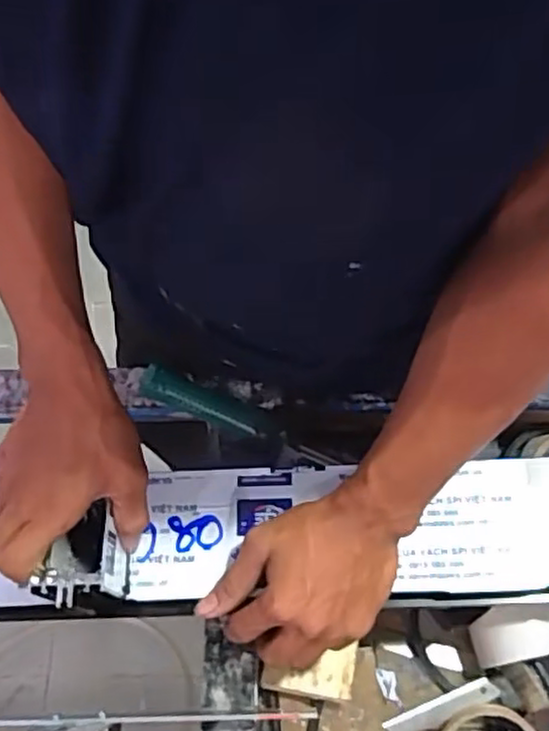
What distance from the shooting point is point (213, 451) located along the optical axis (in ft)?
2.054

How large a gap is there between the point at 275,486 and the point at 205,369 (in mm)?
141

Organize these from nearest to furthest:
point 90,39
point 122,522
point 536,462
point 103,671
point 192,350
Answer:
point 90,39, point 122,522, point 536,462, point 192,350, point 103,671

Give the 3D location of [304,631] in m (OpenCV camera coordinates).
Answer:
(0.020, 0.181, 0.464)

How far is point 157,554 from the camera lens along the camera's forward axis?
53.5 cm

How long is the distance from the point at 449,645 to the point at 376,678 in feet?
0.244

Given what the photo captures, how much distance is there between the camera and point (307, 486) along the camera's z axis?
0.550 m

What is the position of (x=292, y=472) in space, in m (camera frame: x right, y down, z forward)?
(0.014, 0.086, 0.555)

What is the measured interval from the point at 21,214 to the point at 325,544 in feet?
0.952

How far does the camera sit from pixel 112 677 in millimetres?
1241

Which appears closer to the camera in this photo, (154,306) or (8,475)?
(8,475)

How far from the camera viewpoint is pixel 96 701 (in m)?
1.224

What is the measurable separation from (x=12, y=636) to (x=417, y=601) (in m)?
1.046

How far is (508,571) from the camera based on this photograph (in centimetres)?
51.9

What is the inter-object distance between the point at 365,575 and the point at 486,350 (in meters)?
0.201

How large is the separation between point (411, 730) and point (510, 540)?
203 millimetres

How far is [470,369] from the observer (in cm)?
38.6

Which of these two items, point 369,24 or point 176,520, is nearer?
point 369,24

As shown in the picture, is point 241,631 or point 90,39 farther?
point 241,631

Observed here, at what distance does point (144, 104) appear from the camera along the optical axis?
30.0 centimetres

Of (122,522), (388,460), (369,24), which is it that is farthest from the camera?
(122,522)

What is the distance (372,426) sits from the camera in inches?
26.09

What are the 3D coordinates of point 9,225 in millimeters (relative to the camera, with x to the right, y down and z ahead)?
(-164, -86, 449)
